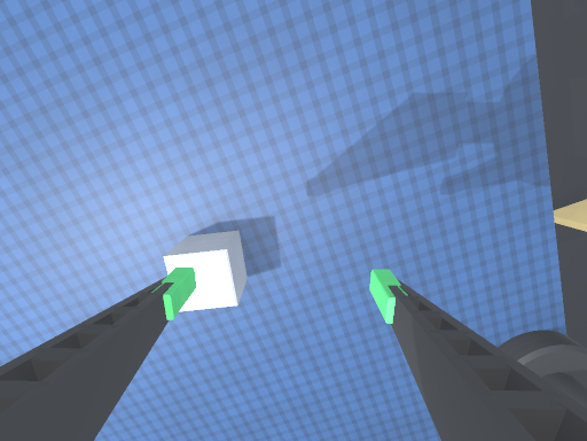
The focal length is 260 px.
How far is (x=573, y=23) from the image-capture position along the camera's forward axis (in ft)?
3.065

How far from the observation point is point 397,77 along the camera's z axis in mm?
166

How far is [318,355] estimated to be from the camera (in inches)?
8.81

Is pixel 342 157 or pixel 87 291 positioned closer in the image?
pixel 342 157

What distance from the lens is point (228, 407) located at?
238 mm

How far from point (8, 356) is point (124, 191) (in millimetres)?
188

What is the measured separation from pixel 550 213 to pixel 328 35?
0.206m

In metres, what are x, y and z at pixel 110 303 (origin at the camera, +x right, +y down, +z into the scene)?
(-0.148, 0.067, 0.207)

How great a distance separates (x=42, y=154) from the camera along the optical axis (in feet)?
0.575

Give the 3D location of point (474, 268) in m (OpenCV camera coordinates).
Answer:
(0.143, 0.038, 0.203)

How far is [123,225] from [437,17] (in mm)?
252

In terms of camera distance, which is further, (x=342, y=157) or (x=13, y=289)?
(x=13, y=289)

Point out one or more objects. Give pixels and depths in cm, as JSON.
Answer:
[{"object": "cube", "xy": [211, 269], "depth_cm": 15.7}]

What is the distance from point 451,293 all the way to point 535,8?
1316 millimetres

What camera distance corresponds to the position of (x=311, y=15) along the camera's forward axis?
15.6 centimetres

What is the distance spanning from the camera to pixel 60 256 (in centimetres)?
19.6

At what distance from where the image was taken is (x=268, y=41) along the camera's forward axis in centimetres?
15.9
